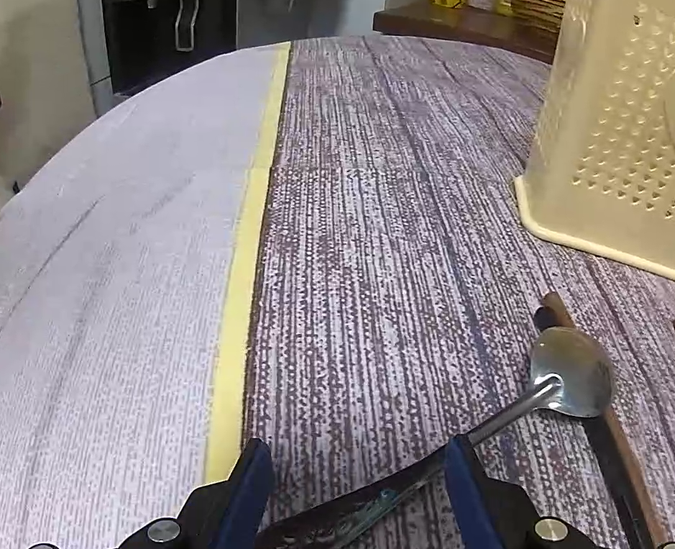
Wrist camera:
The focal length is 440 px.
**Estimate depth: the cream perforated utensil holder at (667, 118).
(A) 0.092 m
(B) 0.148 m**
B

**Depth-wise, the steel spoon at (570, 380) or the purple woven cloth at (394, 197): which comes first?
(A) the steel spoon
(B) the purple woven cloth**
A

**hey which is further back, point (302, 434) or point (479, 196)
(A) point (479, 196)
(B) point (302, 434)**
A

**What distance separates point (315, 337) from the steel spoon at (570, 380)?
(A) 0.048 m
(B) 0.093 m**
B

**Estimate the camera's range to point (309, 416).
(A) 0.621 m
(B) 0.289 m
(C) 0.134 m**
C

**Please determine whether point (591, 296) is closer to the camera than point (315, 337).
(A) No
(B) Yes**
A

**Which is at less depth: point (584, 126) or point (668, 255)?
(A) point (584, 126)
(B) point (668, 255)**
A

